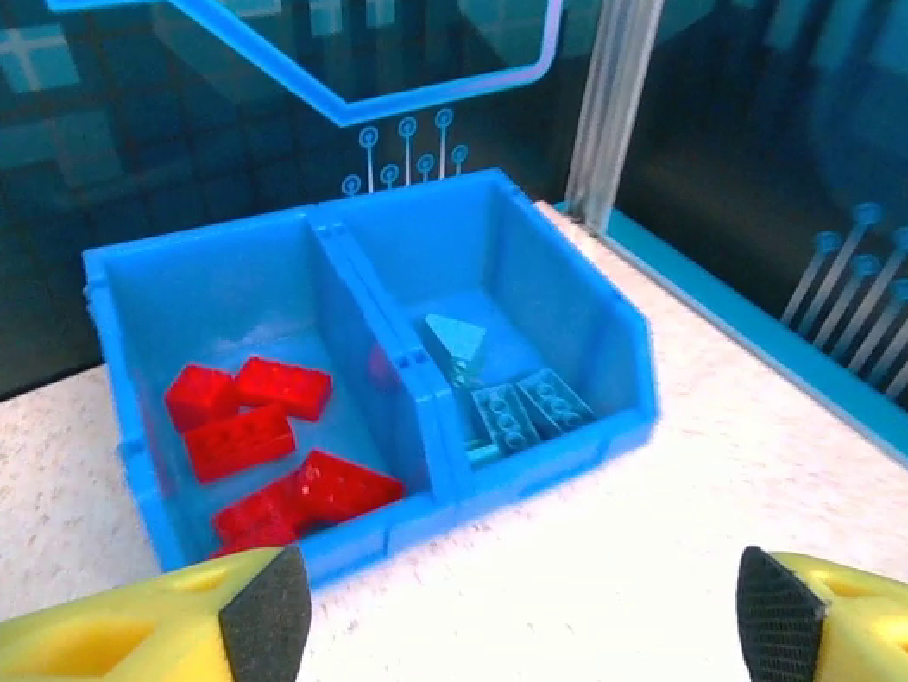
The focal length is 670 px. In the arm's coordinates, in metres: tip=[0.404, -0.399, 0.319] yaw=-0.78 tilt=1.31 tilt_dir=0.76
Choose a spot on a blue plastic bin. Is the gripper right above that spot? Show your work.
Blue plastic bin: at (220, 289)
Where the gripper would land: below the image
Gap right in the image ~ -0.191 m
Gap up in the image ~ 0.329 m
Image right, in the arm's axes = (cos(yaw), sin(yaw)) = (cos(-0.78), sin(-0.78)) = (0.711, -0.703)
Image up, in the arm's axes = (-sin(yaw), cos(yaw)) = (0.703, 0.711)
Move = gap right * image right + gap up * image up = -0.191 * (0.711, -0.703) + 0.329 * (0.703, 0.711) = (0.095, 0.368) m
Goal = tip + move = (0.404, -0.399) + (0.095, 0.368) = (0.499, -0.031) m
Length of the move = sqrt(0.095**2 + 0.368**2) = 0.380 m
Lined up (within 0.02 m)? 0.380 >= 0.02, so no
